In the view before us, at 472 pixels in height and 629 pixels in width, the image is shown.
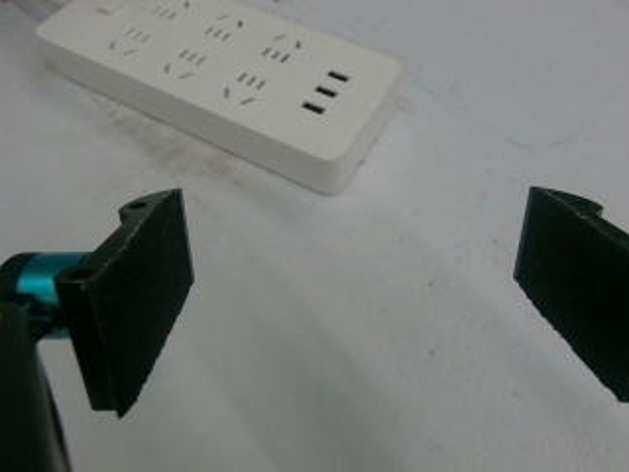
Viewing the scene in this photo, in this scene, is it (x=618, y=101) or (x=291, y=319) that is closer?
(x=291, y=319)

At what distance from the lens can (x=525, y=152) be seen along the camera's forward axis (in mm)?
247

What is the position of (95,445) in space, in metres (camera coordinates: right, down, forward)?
(-0.090, 0.086, 0.174)

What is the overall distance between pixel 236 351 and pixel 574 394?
0.489ft

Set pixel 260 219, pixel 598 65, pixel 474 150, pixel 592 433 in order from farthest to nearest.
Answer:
pixel 598 65 → pixel 474 150 → pixel 260 219 → pixel 592 433

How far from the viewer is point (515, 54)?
289 mm

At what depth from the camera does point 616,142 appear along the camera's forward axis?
0.249 m

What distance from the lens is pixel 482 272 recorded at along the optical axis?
21.1 centimetres

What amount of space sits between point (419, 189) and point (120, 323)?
0.618ft

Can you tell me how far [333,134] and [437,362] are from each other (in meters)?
0.120

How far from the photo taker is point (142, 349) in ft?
0.278

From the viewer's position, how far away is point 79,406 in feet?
0.597

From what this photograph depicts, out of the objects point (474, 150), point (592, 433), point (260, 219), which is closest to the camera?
point (592, 433)

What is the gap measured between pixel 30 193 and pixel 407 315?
21.4 centimetres

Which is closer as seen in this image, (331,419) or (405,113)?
(331,419)

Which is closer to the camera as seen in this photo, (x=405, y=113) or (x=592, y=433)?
(x=592, y=433)

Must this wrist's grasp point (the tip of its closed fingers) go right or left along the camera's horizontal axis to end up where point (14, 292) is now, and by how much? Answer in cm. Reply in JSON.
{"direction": "left", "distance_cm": 6.5}

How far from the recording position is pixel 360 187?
0.237 metres

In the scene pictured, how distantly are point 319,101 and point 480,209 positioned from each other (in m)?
0.104

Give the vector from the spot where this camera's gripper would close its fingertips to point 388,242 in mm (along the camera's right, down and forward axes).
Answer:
(28, -5, 108)

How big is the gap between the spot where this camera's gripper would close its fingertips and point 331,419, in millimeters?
96

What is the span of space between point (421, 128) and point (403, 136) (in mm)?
13

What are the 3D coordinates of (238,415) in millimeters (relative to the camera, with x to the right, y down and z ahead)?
(-32, 76, 180)

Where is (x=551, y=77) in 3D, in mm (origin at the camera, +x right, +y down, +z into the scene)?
(155, -104, 276)

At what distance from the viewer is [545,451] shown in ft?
0.561

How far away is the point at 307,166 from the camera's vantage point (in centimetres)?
22.1

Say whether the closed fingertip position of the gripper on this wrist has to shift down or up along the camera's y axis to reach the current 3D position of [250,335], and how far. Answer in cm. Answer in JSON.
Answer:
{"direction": "down", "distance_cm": 3.7}
